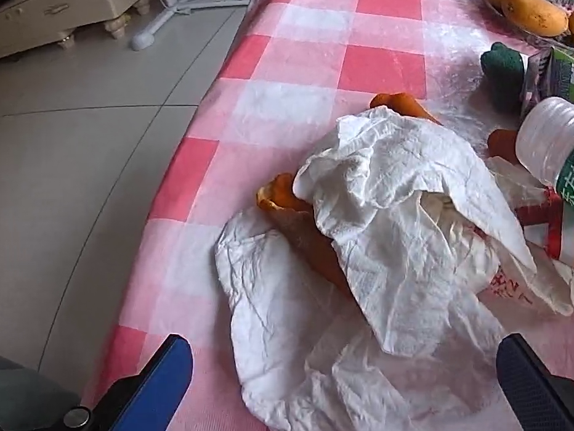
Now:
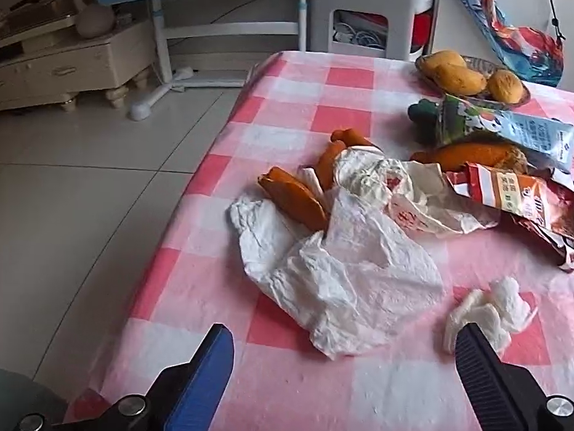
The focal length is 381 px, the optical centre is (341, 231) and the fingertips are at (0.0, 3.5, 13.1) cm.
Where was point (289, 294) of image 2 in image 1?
out of view
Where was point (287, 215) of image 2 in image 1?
[308, 264]
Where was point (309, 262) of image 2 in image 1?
[350, 403]
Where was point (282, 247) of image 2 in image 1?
[301, 329]
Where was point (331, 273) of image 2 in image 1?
[381, 422]
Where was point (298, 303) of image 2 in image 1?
out of view
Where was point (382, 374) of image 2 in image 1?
out of view
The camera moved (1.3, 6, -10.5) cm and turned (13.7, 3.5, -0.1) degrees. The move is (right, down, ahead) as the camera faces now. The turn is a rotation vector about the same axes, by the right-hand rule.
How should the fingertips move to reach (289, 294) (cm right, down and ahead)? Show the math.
In image 1: out of view, so can't triangulate
Depth by eye ~ 19.3 cm
Right of the camera = (x - centre x) * depth / focal length = (289 - 341) * 19.3 / 381 = -2.6 cm
Down from the camera = (y - centre y) * depth / focal length = (294 - 231) * 19.3 / 381 = 3.2 cm
Offset = (right, down, depth) - fingertips = (-2.6, 3.2, 19.3) - (0.0, 3.5, 13.1) = (-2.6, -0.3, 6.2) cm
Between the fingers? no
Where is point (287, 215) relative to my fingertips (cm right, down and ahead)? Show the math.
In image 1: (308, 264)
Lens distortion: small
Without the rotation = (308, 264) rotated by (-13.7, -3.5, 0.1) degrees = (282, 360)
Shift in y = 360 - 215 = 145 px
Pixels from centre = 360 - 231 = 129 px
Depth = (focal length * move down - pixels from centre * move ahead) / shift = (381 * 6 - 129 * (-10.5)) / 145 = (2286 - (-1354.5)) / 145 = 3640.5 / 145 = 25.1 cm
Right of the camera = (x - centre x) * depth / focal length = (287 - 341) * 25.1 / 381 = -3.6 cm
Down from the camera = (y - centre y) * depth / focal length = (215 - 231) * 25.1 / 381 = -1.1 cm
Offset = (right, down, depth) - fingertips = (-3.6, -1.1, 25.1) - (0.0, 3.5, 13.1) = (-3.6, -4.6, 12.0) cm
Between the fingers? no
